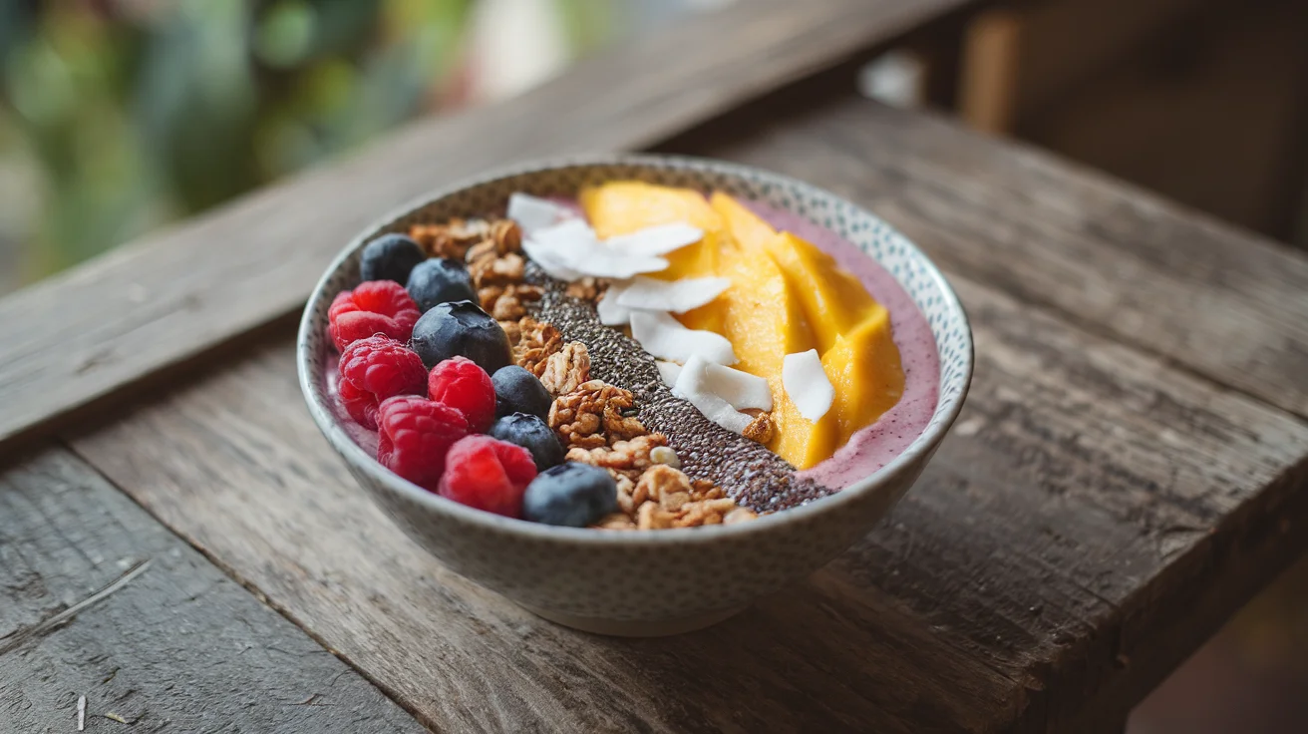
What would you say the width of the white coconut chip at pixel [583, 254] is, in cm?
1.2 centimetres
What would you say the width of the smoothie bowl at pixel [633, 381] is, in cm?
13.5 centimetres
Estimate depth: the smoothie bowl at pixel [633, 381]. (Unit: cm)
36.8 centimetres
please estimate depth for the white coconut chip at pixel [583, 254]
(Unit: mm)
393 millimetres
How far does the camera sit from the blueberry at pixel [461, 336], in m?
0.353 metres
